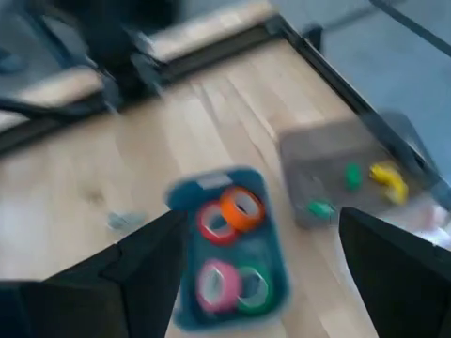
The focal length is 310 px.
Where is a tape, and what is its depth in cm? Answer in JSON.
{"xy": [243, 210], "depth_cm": 45.1}
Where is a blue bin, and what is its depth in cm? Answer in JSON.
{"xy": [256, 247], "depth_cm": 45.5}
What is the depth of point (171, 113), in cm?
63.3
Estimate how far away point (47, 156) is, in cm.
62.0
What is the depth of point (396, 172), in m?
0.475
